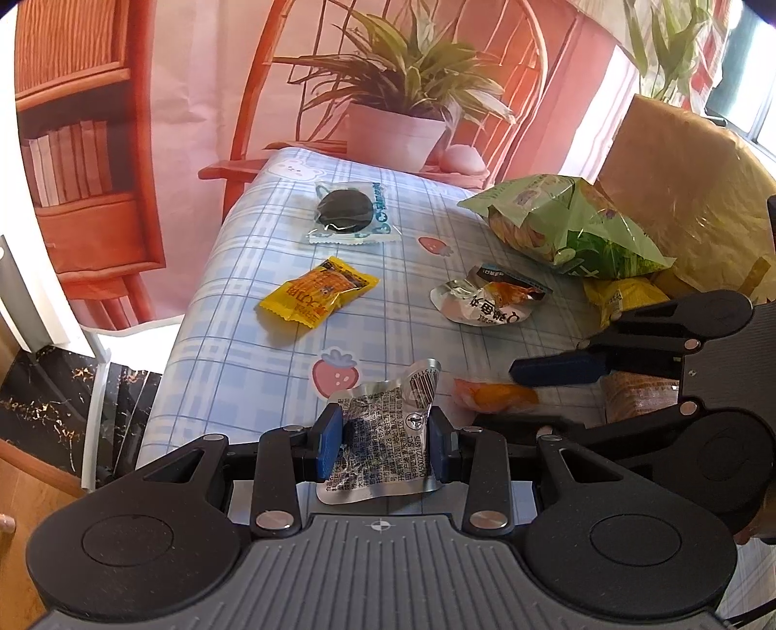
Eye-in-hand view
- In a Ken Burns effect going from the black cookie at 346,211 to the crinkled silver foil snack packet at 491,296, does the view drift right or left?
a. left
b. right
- b.
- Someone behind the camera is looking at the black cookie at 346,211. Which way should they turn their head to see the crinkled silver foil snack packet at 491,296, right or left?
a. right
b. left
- a.
